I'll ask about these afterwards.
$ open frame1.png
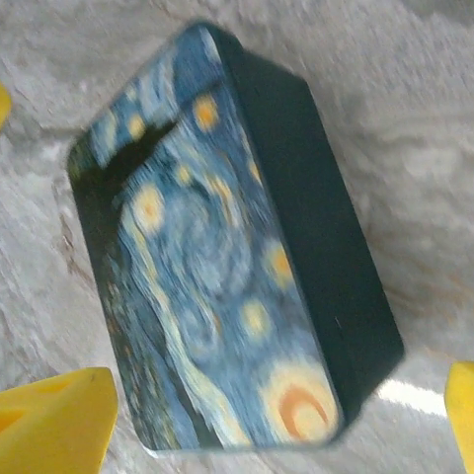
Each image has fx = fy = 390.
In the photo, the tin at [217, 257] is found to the left of the gripper.
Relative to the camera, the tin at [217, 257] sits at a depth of 15.6 cm.
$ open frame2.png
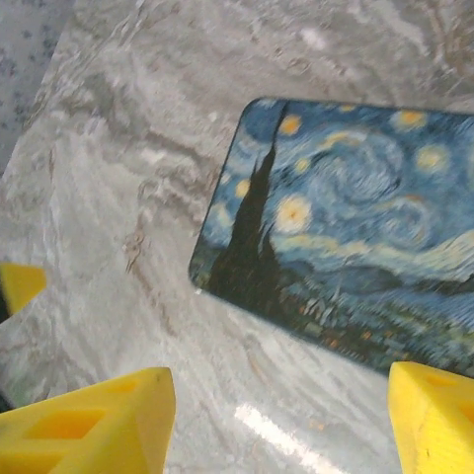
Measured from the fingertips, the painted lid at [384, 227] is 11.4 cm away.
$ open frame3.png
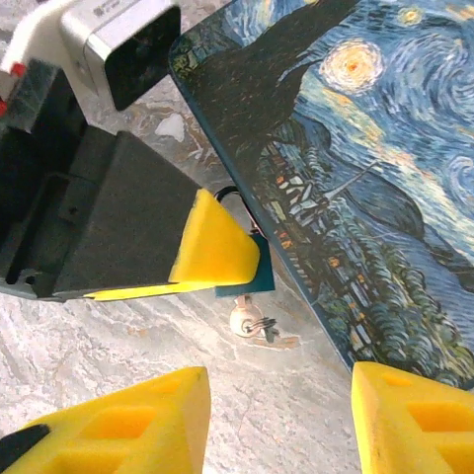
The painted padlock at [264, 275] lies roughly 6.9 cm from the fingertips.
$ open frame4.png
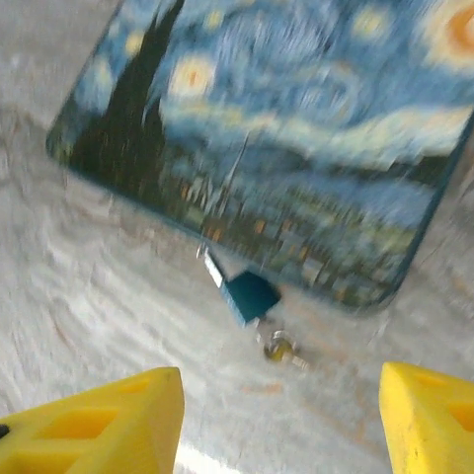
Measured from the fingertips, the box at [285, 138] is 9.0 cm away.
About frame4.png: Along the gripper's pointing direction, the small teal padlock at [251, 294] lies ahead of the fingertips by 10.0 cm.
